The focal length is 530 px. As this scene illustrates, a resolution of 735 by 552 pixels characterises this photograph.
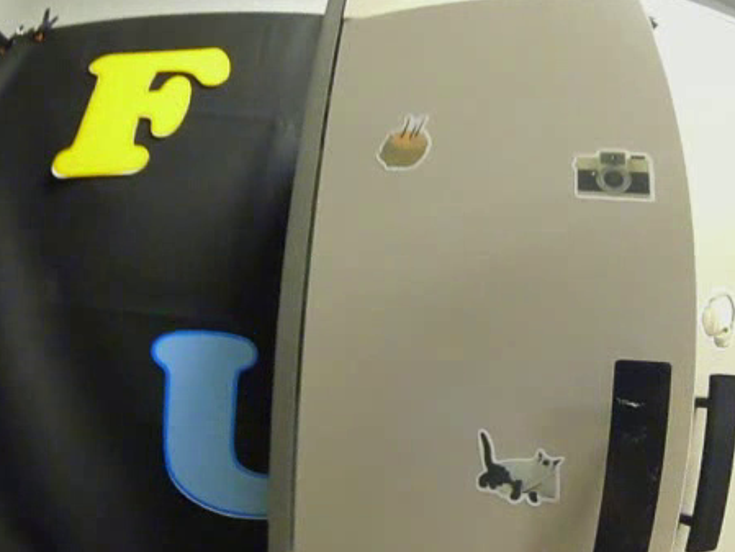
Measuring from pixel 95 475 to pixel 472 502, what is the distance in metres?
0.636

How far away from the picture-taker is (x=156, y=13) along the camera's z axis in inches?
36.27

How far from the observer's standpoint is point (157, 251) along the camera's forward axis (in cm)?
77.4

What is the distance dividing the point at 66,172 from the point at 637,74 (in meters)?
0.867

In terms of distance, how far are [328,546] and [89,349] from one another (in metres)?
0.578

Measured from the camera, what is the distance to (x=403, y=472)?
0.304 meters

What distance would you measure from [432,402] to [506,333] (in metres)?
0.066

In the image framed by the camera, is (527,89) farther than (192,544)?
No

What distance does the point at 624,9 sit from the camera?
1.037ft

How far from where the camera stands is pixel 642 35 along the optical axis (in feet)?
1.002

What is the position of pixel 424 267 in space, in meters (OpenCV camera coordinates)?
(0.036, -0.006, 0.332)

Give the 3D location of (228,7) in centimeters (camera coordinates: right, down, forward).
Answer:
(-28.5, -65.4, 93.6)

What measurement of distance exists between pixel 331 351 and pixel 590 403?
17.0 cm

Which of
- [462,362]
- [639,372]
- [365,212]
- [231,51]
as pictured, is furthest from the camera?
[231,51]

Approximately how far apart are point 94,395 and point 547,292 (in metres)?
0.683

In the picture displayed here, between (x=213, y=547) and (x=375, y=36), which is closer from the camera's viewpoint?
(x=375, y=36)

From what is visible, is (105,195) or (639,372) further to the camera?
(105,195)

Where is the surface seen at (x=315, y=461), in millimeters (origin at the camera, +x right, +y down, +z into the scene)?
(-36, 140, 331)

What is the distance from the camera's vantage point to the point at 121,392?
705 mm

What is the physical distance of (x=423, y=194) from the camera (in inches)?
13.61

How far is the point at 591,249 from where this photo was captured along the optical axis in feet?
0.951

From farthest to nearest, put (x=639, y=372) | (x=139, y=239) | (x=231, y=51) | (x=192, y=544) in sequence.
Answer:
(x=231, y=51), (x=139, y=239), (x=192, y=544), (x=639, y=372)

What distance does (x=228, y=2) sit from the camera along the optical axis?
3.084ft
